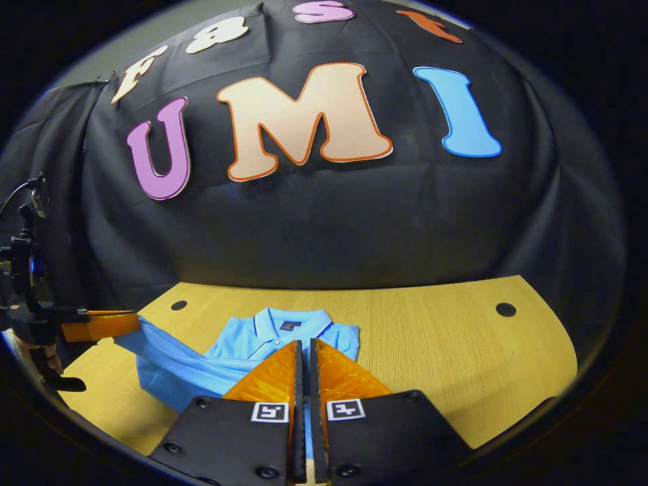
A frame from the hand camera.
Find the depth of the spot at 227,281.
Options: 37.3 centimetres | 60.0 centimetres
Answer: 60.0 centimetres
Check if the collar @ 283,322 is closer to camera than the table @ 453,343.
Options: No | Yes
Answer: No
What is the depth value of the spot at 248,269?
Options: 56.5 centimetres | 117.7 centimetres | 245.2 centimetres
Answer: 56.5 centimetres
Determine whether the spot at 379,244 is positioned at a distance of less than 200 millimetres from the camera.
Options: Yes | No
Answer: No
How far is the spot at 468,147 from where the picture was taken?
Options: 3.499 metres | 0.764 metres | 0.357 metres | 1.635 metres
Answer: 0.357 metres
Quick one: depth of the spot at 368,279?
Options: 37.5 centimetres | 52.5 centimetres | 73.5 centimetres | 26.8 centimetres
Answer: 52.5 centimetres
